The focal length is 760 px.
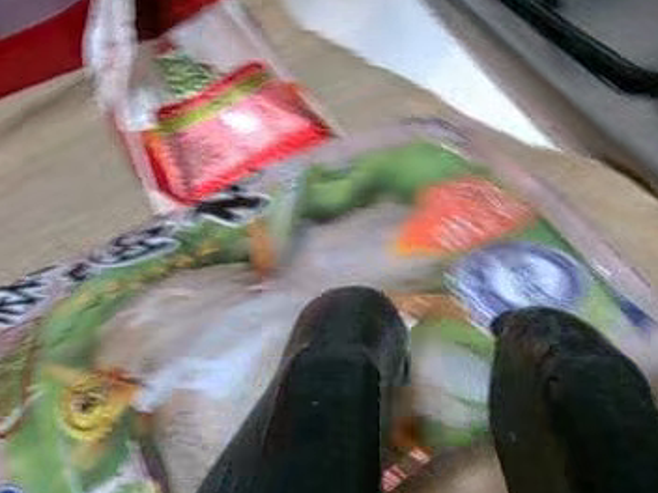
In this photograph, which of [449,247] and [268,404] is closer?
[268,404]

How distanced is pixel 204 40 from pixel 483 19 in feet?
0.42

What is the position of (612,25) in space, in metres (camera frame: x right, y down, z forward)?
(0.096, -0.075, 0.251)

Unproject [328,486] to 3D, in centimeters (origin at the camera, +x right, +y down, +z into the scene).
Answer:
(0.0, 2.0, 6.2)

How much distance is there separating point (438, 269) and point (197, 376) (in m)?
0.05

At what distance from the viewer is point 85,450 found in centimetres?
14.6

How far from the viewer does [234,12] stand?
0.718ft

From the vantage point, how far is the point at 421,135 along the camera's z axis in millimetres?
193

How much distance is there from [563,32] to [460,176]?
0.11 m

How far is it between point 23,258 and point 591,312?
0.23m

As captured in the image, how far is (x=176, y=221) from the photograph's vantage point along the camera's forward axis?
203mm

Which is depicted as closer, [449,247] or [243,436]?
[243,436]

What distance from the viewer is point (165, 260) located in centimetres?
18.9

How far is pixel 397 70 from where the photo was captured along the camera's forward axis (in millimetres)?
314

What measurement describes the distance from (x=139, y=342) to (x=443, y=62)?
0.19 meters

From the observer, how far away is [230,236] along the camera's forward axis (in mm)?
187

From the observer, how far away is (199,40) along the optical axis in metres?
0.22

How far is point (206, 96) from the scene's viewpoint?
0.23 meters

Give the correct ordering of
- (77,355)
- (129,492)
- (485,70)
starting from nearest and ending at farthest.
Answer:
1. (129,492)
2. (77,355)
3. (485,70)

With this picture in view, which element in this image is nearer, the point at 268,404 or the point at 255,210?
the point at 268,404

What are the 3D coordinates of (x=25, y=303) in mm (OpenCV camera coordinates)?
(-78, 15, 199)

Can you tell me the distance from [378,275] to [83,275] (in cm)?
8.9

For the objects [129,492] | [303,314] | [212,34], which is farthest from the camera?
[212,34]
